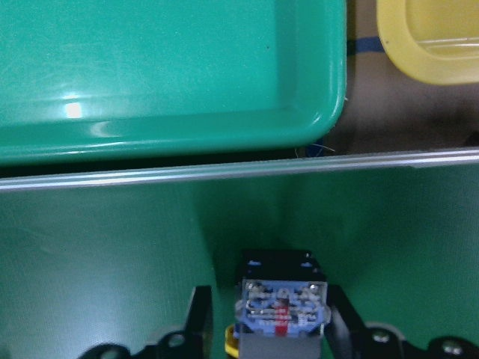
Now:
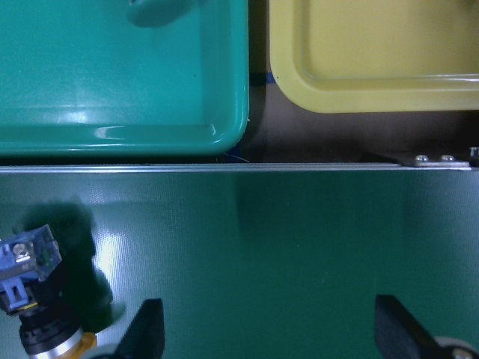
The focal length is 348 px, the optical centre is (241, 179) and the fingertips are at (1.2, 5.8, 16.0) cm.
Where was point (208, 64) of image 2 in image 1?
[285, 32]
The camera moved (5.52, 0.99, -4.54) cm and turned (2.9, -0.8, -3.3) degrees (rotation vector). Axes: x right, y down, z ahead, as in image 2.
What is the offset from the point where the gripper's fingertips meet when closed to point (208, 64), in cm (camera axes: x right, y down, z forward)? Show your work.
Same point in image 1: (285, 32)
Lens distortion: small
Corrected for the turn = (285, 32) rotated by (-2.9, 0.8, 3.3) degrees = (297, 55)
Shift in x = 297 - 208 = 89 px
Pixels from centre = 297 - 241 = 56 px
Depth = (focal length * move right - pixels from centre * move ahead) / shift = (348 * 5.52 - 56 * (-4.54)) / 89 = (1920.96 - (-254.24)) / 89 = 2175.2 / 89 = 24.4 cm
Right of the camera = (x - centre x) * depth / focal length = (208 - 241) * 24.4 / 348 = -2.3 cm
Down from the camera = (y - centre y) * depth / focal length = (64 - 179) * 24.4 / 348 = -8.1 cm
From the fingertips = (right, down, depth) - fingertips = (-2.3, -8.1, 24.4) - (1.2, 5.8, 16.0) = (-3.5, -13.9, 8.4) cm
If I closed now, would that point be between the fingertips? no
